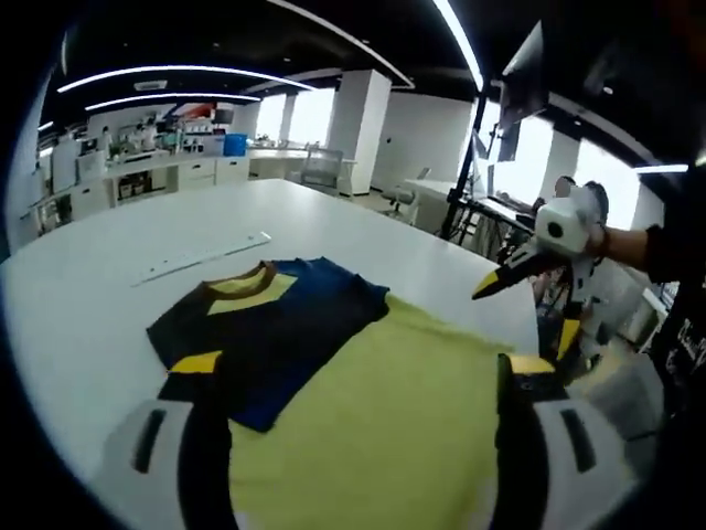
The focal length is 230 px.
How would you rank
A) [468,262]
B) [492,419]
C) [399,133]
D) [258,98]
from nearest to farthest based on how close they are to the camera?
1. [492,419]
2. [468,262]
3. [399,133]
4. [258,98]

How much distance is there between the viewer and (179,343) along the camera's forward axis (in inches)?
7.88

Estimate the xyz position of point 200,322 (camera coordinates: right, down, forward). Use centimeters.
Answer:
(-20.9, 8.0, 23.9)

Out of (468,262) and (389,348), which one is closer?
(389,348)

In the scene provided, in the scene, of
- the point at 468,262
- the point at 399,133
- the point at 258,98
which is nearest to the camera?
the point at 468,262

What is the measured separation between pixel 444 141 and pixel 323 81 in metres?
3.207

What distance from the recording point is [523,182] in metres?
3.371

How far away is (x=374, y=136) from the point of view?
4.170 m

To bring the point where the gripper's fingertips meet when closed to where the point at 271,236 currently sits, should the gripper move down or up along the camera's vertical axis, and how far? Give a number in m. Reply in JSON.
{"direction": "up", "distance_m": 0.106}

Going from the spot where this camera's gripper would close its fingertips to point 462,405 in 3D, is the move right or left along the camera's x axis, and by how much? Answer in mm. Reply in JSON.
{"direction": "right", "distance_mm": 118}

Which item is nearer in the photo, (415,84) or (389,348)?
(389,348)

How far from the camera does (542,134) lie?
2.856 metres

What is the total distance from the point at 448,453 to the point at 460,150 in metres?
4.886

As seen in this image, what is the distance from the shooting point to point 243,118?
5208mm

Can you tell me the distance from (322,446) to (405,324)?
212 millimetres

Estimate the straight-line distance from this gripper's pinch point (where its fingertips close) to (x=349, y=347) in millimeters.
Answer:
158

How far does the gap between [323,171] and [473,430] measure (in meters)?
2.939

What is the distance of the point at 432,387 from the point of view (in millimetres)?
235

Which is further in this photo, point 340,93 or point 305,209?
point 340,93

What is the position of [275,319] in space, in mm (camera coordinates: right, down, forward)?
(-114, 77, 284)

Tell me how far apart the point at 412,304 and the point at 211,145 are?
2.875 metres

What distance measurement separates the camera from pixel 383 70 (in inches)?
134.26

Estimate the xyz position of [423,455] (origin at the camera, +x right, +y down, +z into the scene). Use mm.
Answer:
(57, 182, 156)

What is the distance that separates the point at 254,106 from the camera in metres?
5.119

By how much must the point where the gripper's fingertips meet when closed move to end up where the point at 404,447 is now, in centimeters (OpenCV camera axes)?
(4.2, 12.4, 3.9)

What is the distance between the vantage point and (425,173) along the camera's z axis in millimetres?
3057

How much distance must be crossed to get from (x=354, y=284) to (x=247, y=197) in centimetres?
61.4
